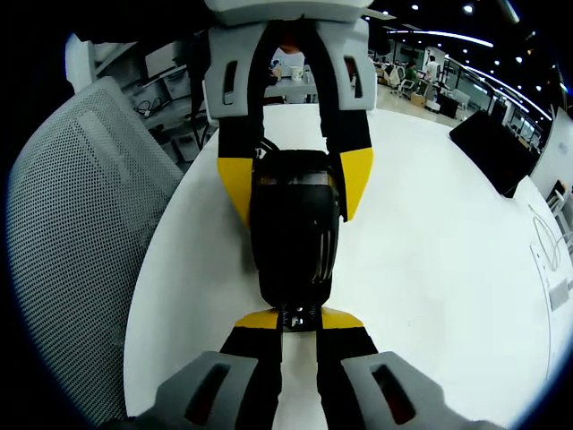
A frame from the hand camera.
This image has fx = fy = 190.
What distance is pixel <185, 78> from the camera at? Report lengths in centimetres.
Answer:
around 75.8 cm
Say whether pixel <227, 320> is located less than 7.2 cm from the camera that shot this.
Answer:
no
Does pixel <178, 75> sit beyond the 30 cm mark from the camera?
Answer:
yes
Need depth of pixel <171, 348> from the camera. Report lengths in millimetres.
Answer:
around 99 mm
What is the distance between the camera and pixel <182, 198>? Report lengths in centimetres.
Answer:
around 20.3 cm
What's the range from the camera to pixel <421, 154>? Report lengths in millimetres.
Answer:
around 259 mm
